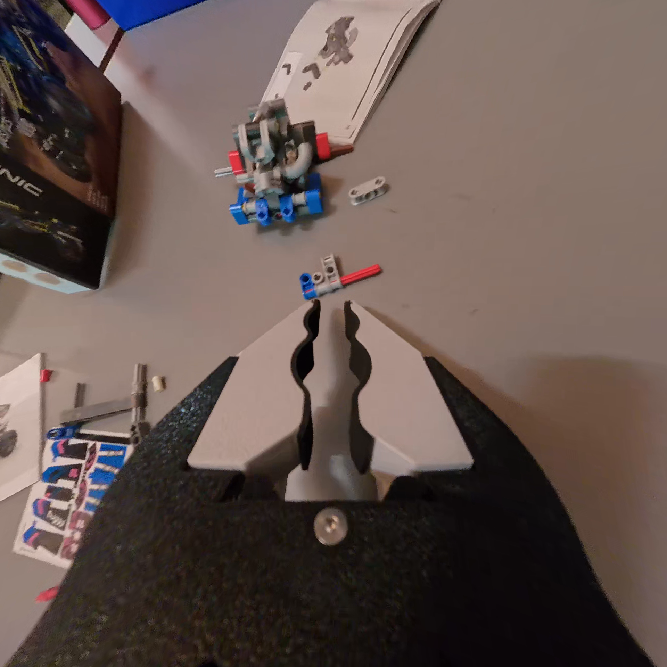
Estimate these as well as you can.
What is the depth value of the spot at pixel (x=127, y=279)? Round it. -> 0.23 m
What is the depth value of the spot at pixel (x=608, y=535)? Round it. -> 0.11 m
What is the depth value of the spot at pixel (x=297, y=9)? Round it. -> 0.27 m
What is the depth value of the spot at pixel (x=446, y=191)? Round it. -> 0.17 m
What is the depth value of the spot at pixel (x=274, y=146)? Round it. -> 0.16 m
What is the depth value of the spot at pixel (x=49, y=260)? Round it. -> 0.20 m
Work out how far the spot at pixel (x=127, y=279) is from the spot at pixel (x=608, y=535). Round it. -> 0.33 m
